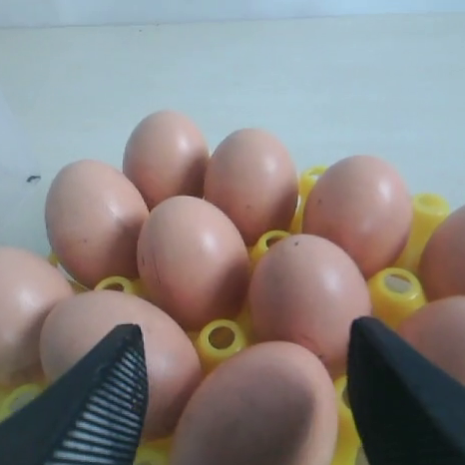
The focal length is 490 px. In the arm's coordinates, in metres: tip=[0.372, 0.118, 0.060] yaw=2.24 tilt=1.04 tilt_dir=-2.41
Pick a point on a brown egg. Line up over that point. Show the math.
Brown egg: at (257, 425)
Going straight down, the gripper lands at: (250, 384)
Error right in the image ≈ 0.001 m
Error up in the image ≈ -0.011 m
Image right, in the arm's axes = (cos(yaw), sin(yaw)) = (cos(2.24), sin(2.24)) = (-0.620, 0.784)
Image up, in the arm's axes = (-sin(yaw), cos(yaw)) = (-0.784, -0.620)
Move = error right · image right + error up · image up = 0.001 · (-0.620, 0.784) + (-0.011) · (-0.784, -0.620) = (0.008, 0.008) m
New position = tip + move = (0.372, 0.118) + (0.008, 0.008) = (0.380, 0.126) m
Length of the move = √(0.008² + 0.008²) = 0.011 m
Lined up before the move (within 0.02 m)? 0.011 < 0.02, so yes
